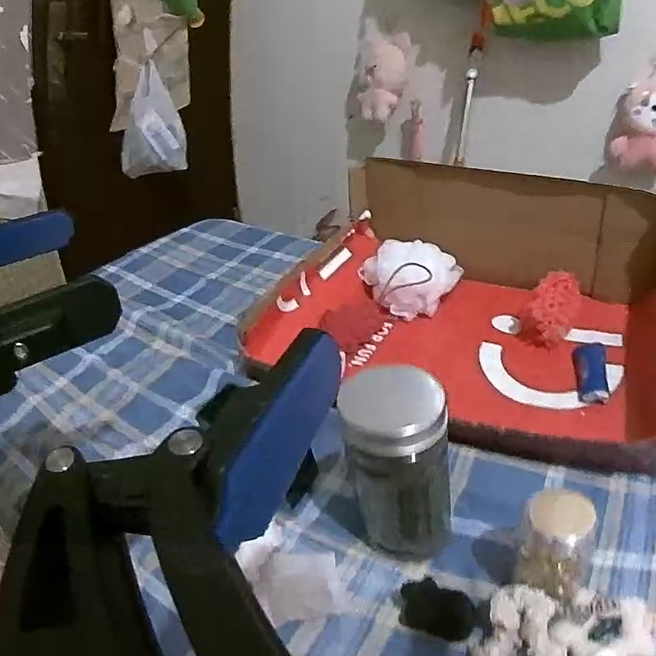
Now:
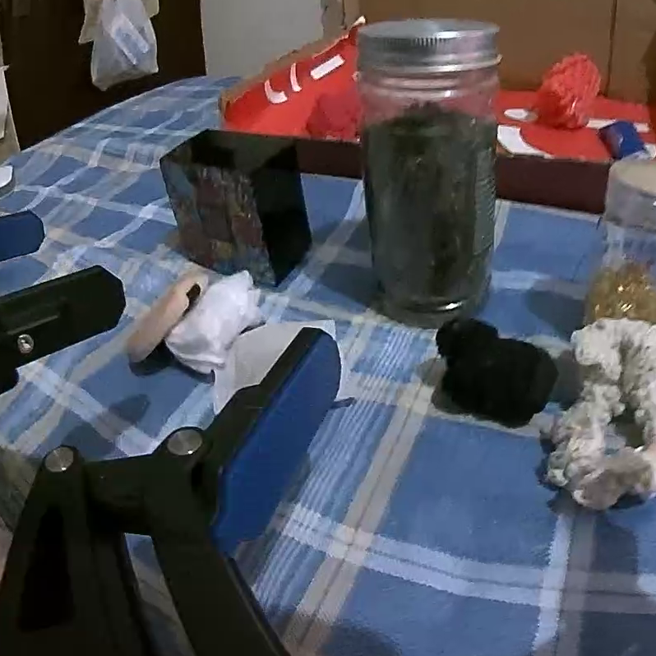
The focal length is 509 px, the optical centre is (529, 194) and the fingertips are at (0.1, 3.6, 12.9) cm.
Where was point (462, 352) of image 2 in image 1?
[415, 603]
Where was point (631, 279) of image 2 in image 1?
[544, 557]
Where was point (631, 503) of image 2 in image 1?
out of view
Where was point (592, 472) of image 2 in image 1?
out of view
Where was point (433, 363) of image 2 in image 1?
[399, 595]
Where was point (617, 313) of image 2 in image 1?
[530, 580]
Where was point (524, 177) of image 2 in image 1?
[488, 436]
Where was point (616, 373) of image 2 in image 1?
[517, 626]
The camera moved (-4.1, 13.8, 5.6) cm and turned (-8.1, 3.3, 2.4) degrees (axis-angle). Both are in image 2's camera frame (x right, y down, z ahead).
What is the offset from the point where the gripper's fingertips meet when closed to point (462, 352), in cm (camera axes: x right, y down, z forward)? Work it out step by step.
Same point in image 1: (415, 603)
Lens distortion: too large to triangulate
Depth by eye: about 17.1 cm
Right of the camera: about -2.3 cm
Down from the camera: about 5.5 cm
From the fingertips = (right, down, depth) - fingertips = (-2.3, 5.5, 17.1) - (0.1, 3.6, 12.9) = (-2.4, 1.9, 4.2) cm
Would the fingertips close on that exact spot? no
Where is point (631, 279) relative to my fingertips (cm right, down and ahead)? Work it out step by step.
Same point in image 1: (544, 557)
Lens distortion: too large to triangulate
Depth by eye: about 19.0 cm
Right of the camera = (x - centre x) * depth / focal length = (631 - 529) * 19.0 / 509 = 3.8 cm
Down from the camera = (y - centre y) * depth / focal length = (279 - 194) * 19.0 / 509 = 3.2 cm
From the fingertips = (right, down, depth) - fingertips = (3.8, 3.2, 19.0) - (0.1, 3.6, 12.9) = (3.7, -0.4, 6.1) cm
Would the fingertips close on that exact spot? no
